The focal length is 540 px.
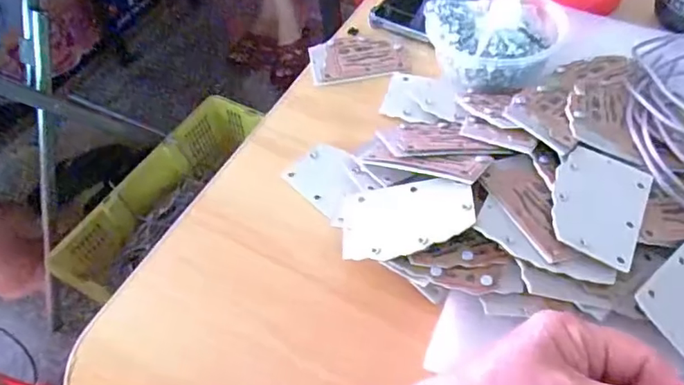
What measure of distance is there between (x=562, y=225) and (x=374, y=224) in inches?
4.49

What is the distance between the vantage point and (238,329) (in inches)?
16.84

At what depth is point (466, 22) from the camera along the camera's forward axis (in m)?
0.432

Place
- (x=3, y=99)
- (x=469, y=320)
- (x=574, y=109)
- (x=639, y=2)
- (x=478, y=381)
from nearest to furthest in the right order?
(x=478, y=381), (x=469, y=320), (x=574, y=109), (x=639, y=2), (x=3, y=99)

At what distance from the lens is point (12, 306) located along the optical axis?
115.1 cm

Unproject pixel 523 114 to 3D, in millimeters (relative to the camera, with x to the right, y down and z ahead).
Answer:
(127, -55, 377)

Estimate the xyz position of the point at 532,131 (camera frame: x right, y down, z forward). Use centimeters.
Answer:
(13.0, -4.1, 36.6)

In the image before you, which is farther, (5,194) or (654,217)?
(5,194)

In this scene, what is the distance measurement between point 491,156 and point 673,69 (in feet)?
0.700

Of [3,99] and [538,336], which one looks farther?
[3,99]

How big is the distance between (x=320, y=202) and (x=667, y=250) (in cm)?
22.9

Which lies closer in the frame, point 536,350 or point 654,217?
point 536,350

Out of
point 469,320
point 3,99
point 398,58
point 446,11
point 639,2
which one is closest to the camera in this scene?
point 469,320

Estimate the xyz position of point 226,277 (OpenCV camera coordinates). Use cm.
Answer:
(-9.2, 6.7, 42.4)

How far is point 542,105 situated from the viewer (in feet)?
1.276

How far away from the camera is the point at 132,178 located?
3.441 feet

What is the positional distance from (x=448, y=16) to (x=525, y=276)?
0.228 metres

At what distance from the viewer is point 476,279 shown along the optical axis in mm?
323

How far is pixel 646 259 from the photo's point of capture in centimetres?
33.9

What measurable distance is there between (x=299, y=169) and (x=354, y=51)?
14.8 cm

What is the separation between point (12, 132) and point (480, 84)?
1259mm

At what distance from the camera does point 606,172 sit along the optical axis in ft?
1.157

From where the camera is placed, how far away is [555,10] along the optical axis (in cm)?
44.9
